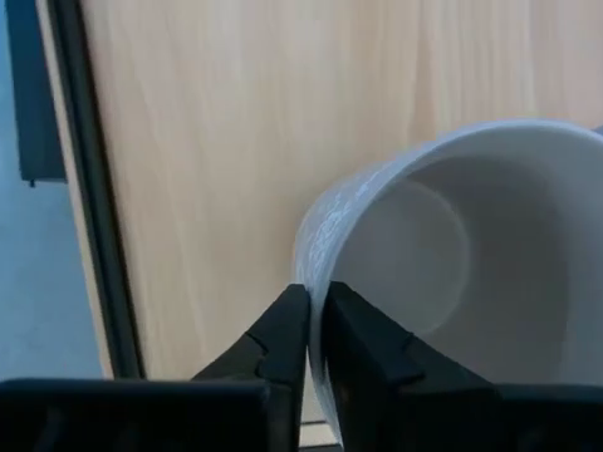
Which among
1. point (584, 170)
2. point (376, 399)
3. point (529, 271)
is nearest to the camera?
point (376, 399)

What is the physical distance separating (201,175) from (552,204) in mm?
143

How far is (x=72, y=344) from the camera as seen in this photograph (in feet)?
3.85

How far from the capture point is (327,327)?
0.10 metres

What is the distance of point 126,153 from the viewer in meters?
0.19

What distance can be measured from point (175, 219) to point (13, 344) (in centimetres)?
131.9

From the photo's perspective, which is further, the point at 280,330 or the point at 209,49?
the point at 209,49

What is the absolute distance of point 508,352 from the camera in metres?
0.16

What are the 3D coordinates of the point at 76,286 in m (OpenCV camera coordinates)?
(-0.681, 0.184, 1.181)

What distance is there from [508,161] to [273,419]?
5.04 inches

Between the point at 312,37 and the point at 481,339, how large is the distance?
0.15m

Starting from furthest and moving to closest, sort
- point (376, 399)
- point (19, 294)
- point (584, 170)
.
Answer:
1. point (19, 294)
2. point (584, 170)
3. point (376, 399)

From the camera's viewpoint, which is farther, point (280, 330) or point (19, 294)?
point (19, 294)

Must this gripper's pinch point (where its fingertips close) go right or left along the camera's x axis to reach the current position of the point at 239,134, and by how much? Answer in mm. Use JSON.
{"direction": "left", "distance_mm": 33}

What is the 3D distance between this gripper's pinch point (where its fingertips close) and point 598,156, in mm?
90

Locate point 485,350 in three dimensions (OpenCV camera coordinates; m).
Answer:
(0.073, 0.050, 0.166)

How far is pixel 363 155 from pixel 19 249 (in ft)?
4.34

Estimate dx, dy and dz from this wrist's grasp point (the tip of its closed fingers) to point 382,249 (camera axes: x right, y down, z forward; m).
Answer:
(0.030, -0.010, 0.066)

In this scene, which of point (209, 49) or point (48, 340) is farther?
point (48, 340)

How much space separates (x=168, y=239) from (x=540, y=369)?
6.43 inches

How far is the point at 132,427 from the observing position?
0.04 m

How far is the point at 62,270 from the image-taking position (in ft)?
3.87

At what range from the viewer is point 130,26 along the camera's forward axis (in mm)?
187

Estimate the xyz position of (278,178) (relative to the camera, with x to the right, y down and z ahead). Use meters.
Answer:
(-0.011, -0.022, 0.192)

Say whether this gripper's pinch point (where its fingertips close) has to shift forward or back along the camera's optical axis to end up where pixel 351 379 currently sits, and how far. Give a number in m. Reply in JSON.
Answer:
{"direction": "back", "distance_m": 0.030}

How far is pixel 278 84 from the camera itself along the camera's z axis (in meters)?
0.19

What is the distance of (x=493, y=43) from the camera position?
19.3 centimetres
